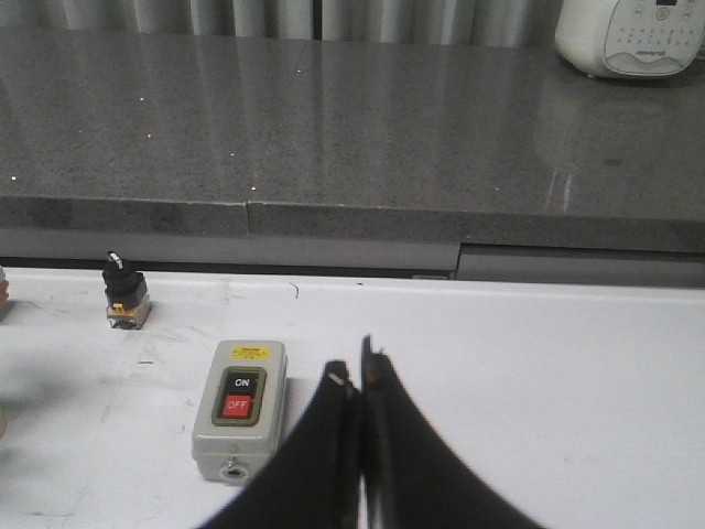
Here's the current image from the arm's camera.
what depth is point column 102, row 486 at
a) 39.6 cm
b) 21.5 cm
a
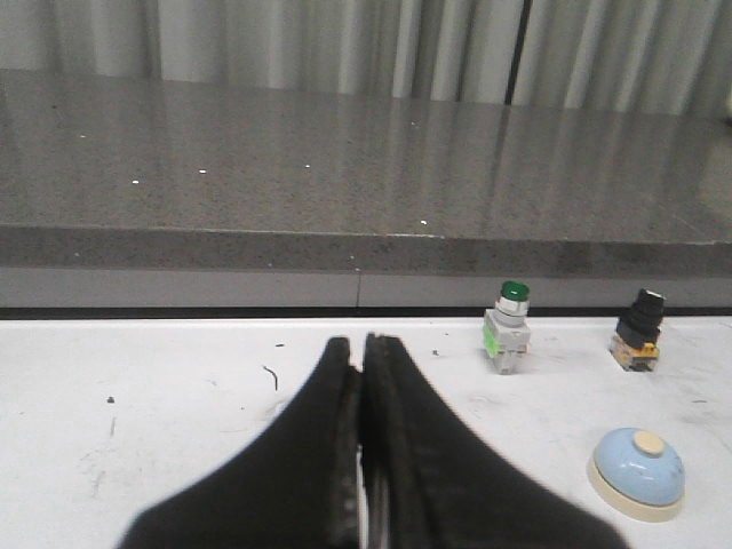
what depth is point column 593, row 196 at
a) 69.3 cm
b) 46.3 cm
a
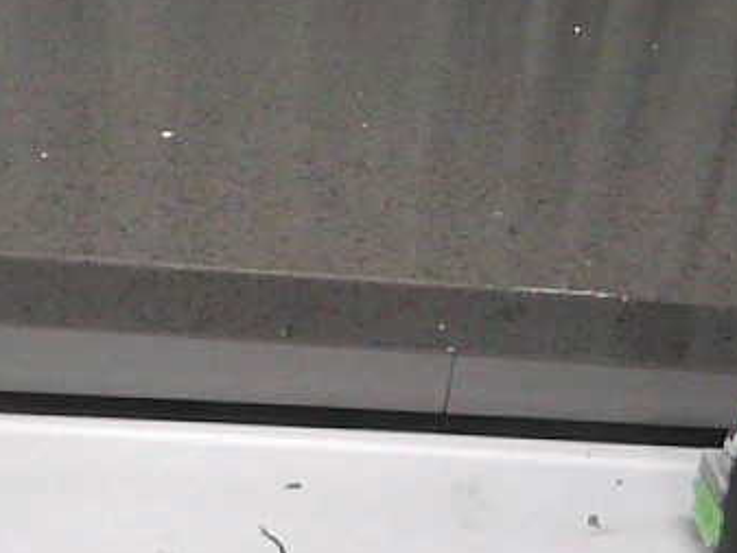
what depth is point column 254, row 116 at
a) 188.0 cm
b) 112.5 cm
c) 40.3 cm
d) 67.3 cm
d
